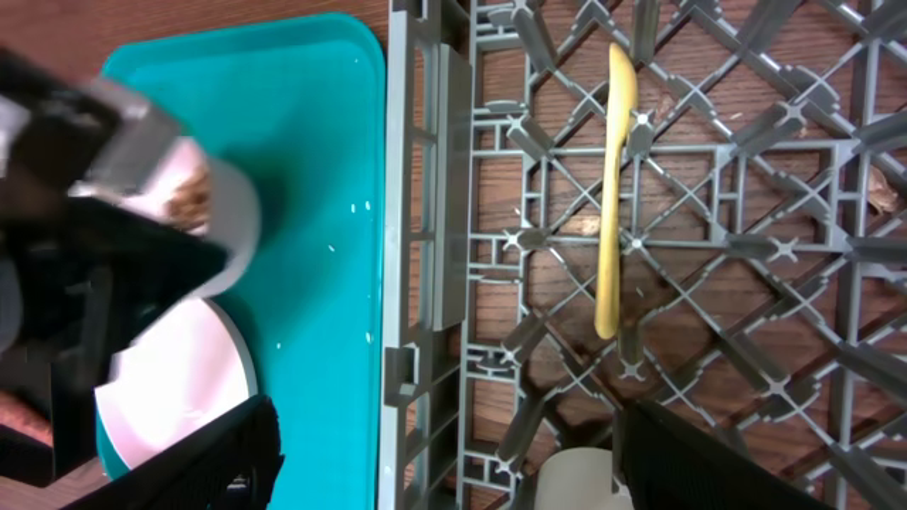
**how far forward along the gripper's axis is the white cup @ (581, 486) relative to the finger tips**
about 86 millimeters

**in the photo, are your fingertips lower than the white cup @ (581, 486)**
no

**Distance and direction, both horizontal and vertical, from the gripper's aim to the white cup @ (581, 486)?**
right 65 millimeters, down 128 millimeters

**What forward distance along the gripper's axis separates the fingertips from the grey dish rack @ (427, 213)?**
about 167 millimeters

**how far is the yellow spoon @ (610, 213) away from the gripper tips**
about 183 millimeters

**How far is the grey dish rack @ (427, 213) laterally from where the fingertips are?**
left 13 millimeters

